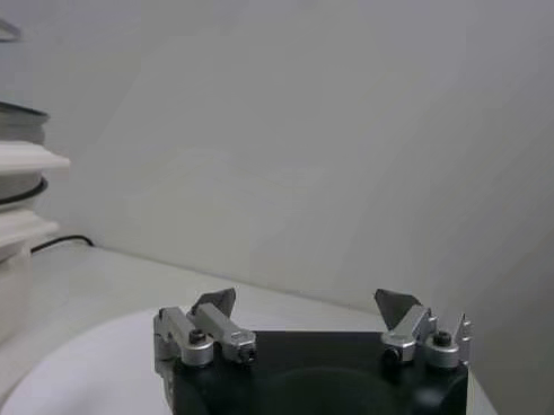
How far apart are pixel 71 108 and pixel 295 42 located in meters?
0.380

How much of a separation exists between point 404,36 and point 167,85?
35.6 cm

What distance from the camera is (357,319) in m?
0.543

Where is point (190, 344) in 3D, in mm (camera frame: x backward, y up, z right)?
(-142, -52, -33)

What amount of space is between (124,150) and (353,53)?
38.4 cm

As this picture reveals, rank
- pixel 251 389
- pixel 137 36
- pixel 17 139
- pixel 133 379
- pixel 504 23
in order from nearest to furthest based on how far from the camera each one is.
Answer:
pixel 251 389 → pixel 17 139 → pixel 133 379 → pixel 504 23 → pixel 137 36

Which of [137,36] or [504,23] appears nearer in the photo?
[504,23]

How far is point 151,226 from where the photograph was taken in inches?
24.19

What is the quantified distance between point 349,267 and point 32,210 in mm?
415

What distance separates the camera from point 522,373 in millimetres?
549

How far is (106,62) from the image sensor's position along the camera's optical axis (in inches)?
23.30

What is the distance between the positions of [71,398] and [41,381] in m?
0.027

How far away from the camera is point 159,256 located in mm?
622

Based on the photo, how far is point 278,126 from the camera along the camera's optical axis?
1.809 ft

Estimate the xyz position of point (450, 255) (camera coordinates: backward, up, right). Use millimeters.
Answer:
(-537, -71, 258)

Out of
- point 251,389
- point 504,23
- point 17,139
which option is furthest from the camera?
point 504,23

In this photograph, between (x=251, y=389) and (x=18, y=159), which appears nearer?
(x=251, y=389)

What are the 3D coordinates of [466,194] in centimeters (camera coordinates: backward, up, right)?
(-51.8, 1.9, 27.2)

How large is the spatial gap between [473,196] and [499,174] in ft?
0.150

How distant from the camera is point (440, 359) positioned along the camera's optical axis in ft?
0.461

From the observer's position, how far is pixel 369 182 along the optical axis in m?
0.540

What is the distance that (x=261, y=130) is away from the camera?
55.8 centimetres
